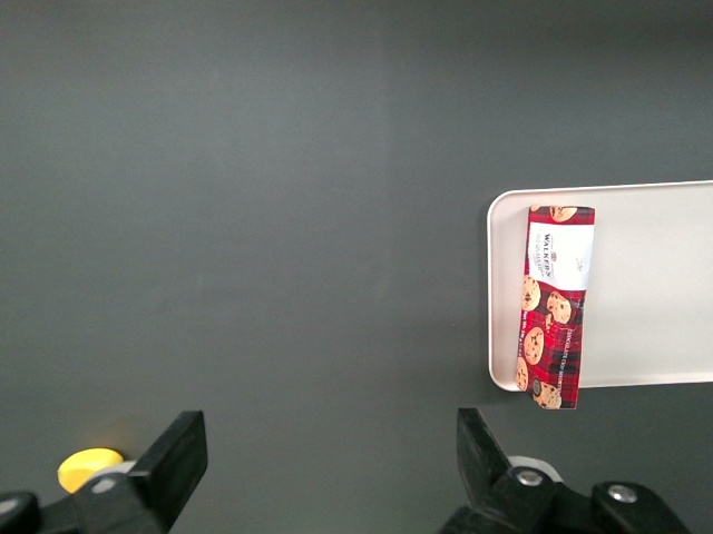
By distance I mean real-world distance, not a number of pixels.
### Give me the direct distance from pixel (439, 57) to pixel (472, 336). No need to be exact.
35 cm

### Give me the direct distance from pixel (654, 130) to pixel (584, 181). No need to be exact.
10 cm

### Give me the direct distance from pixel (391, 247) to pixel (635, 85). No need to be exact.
35 cm

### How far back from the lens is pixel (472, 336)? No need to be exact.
57 cm

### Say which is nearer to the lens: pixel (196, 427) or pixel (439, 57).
Pixel (196, 427)

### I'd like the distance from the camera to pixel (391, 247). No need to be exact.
55 cm

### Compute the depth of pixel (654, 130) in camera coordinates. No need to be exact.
52 cm

